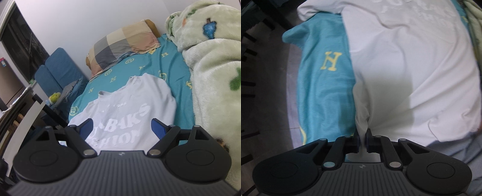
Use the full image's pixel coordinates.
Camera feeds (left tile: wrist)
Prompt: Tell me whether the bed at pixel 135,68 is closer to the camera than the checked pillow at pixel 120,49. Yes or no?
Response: Yes

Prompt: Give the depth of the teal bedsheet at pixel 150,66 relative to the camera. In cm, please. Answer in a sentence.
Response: The camera sees the teal bedsheet at pixel 150,66 at a depth of 63.2 centimetres.

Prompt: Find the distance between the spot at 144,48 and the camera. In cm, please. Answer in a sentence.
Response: The spot at 144,48 lies at roughly 85.7 centimetres from the camera.

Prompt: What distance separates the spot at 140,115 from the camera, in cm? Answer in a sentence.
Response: The spot at 140,115 sits 36.0 centimetres from the camera.

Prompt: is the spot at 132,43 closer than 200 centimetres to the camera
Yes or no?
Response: Yes

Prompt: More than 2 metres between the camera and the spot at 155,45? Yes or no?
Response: No

